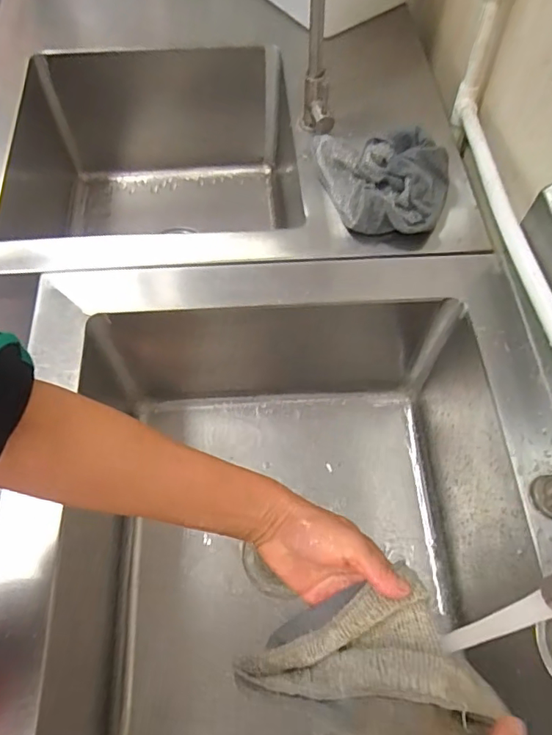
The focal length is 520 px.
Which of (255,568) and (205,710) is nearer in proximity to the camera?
(205,710)

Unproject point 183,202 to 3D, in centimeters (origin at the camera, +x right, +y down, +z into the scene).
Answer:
(-18.0, -32.1, 101.1)

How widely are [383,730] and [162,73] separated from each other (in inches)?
39.24

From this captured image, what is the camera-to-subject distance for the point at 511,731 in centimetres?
32.8

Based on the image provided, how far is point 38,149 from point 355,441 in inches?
30.05

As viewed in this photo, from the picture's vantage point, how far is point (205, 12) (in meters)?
1.016

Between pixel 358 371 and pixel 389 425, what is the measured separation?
0.315ft

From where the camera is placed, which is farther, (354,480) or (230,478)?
(354,480)

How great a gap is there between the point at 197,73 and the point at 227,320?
0.549m

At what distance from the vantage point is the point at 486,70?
72.3 cm

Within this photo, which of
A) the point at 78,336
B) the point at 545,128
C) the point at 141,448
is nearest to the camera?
the point at 141,448

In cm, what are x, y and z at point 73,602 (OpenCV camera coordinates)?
(-22.0, 25.6, 54.6)

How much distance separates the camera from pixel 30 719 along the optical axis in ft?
1.303

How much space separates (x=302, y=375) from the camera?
2.462ft

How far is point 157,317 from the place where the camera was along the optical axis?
0.596 m

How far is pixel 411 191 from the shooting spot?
2.161 feet

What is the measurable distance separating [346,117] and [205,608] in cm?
83.0

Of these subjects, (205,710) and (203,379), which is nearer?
(205,710)

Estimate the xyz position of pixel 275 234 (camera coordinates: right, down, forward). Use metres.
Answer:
(-0.001, -0.165, 0.649)

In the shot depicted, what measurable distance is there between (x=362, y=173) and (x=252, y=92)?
0.351 m

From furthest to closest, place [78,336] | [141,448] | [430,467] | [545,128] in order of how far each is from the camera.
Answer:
[430,467], [545,128], [78,336], [141,448]

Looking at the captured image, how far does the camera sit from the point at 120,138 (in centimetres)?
103.3

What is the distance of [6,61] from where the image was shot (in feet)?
3.683
